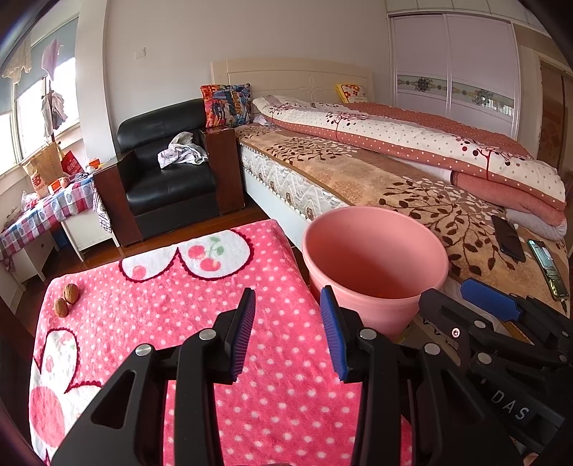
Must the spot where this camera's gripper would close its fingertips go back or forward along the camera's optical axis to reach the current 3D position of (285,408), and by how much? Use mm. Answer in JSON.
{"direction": "forward", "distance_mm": 28}

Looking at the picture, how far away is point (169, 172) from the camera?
114.3 cm

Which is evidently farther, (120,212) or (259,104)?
(259,104)

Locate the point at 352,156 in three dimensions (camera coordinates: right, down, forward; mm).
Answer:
(217, -268, 684)

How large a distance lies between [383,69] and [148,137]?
8.894 feet

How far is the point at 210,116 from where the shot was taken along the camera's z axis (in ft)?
4.466

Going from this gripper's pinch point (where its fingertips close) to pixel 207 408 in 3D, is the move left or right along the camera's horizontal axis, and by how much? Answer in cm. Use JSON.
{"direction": "left", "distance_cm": 2.1}

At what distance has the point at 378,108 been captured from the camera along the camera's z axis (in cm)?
153.3

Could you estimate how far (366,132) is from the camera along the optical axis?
68.6cm

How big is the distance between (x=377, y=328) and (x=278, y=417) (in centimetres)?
16.9

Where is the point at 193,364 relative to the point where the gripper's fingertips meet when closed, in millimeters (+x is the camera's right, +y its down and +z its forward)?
(-30, 6, -73)

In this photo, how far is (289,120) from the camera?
111.5cm

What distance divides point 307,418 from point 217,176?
1.272m

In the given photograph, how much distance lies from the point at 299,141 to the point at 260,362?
90.4 cm

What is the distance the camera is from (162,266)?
31.8cm

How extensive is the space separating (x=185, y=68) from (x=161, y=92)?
0.908ft

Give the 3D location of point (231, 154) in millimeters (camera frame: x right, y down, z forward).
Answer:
(-328, -480, 1202)

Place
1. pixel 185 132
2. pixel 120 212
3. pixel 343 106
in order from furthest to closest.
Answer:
pixel 343 106 → pixel 185 132 → pixel 120 212

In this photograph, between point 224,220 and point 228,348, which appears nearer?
point 228,348

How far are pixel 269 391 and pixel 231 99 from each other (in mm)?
1738

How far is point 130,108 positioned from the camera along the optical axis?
121.8 cm

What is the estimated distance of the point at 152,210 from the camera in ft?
3.653

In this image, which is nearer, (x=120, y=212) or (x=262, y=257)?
(x=262, y=257)

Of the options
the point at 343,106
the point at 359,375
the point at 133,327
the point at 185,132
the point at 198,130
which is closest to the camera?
the point at 359,375

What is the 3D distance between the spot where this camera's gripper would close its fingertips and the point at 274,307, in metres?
0.140

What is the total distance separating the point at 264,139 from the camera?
1.041m

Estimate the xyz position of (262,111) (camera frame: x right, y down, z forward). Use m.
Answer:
(-0.173, -0.860, 1.339)
